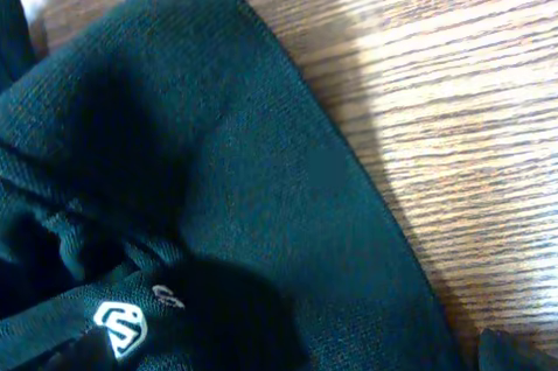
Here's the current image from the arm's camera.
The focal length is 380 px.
[request] Would the fingertips stop short of the cloth near (204,210) with the gripper advancing 0.01 meters?
[reply] Yep
[request] What 3D move in camera directions (left/right, up/down, forward/back) takes the cloth near (204,210) to the position of the small white logo near (119,327)? Use m.
[reply] Left 0.020 meters, down 0.030 meters, back 0.009 meters
